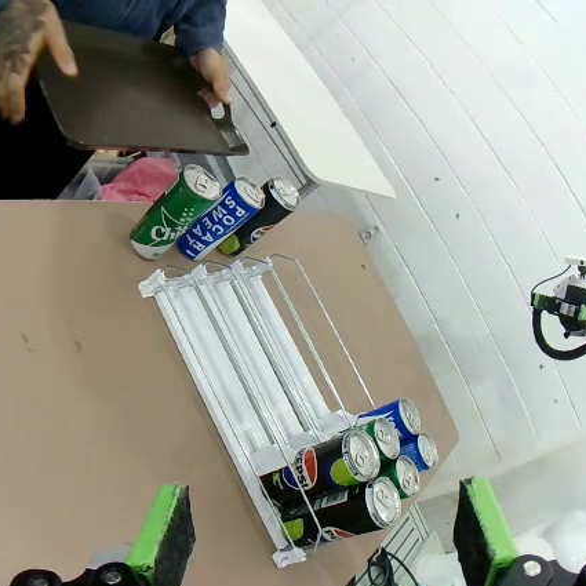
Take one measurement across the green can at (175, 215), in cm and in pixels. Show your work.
Real size ≈ 4.5 cm
Edge pixels: (159, 199), (186, 226)
Size in pixels = √((186 − 159)² + (226 − 199)²) = 38 px
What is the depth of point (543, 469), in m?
1.702
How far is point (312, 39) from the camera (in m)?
2.128
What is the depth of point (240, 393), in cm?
62.3
